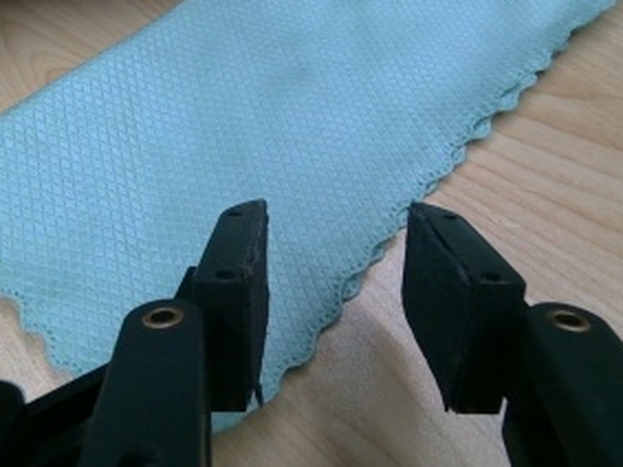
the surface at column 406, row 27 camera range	7.1 in
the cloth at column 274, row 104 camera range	6.4 in
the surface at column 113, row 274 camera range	4.9 in
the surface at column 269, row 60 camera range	6.9 in
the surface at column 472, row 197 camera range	5.6 in
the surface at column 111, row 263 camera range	5.3 in
